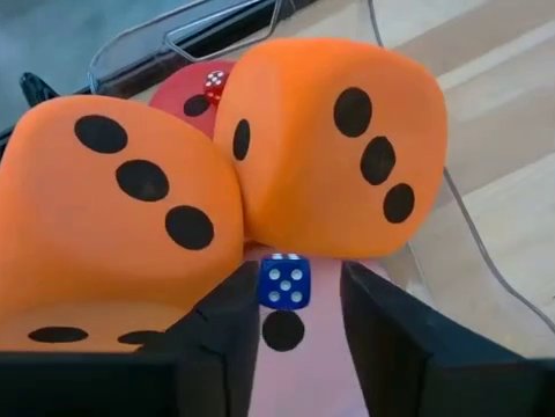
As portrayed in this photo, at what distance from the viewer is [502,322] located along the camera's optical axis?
0.213 meters

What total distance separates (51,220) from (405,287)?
0.639ft

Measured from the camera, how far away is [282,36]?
1.120ft

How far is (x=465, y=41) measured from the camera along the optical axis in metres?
0.315

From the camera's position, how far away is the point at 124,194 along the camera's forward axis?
0.411 feet

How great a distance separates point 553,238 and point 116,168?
9.63 inches

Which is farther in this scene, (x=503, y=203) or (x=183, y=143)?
(x=503, y=203)

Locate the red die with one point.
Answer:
(182, 99)

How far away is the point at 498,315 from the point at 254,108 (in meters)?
0.179

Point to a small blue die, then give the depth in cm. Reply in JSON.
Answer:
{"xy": [286, 282], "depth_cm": 10.4}

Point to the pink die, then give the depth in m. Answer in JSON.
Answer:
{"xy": [310, 359], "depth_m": 0.141}

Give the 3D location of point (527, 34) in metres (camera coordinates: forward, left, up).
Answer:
(0.308, -0.201, 0.140)

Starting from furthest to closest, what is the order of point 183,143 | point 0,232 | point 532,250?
point 532,250, point 183,143, point 0,232

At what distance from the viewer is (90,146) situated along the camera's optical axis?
127 mm

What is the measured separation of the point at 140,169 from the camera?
0.134m

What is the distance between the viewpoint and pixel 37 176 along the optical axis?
0.370 ft

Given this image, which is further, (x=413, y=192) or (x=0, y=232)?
(x=413, y=192)

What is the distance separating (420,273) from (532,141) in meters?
0.125

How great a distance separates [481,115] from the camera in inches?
10.96

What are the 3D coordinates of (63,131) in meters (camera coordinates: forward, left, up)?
(0.125, 0.074, 0.026)
